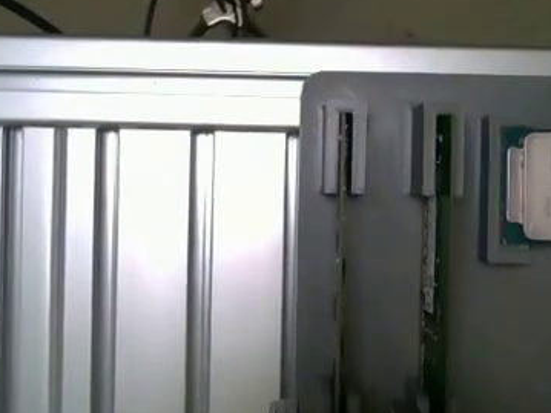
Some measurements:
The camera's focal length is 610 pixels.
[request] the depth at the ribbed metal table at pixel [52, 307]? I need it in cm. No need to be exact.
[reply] approx. 26cm
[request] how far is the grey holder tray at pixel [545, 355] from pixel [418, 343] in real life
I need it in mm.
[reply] approx. 53mm
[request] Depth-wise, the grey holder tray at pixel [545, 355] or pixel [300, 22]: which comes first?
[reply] the grey holder tray at pixel [545, 355]
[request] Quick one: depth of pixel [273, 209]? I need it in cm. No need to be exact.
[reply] approx. 25cm
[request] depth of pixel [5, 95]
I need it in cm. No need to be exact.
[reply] approx. 25cm
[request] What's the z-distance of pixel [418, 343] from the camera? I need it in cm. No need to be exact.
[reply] approx. 24cm
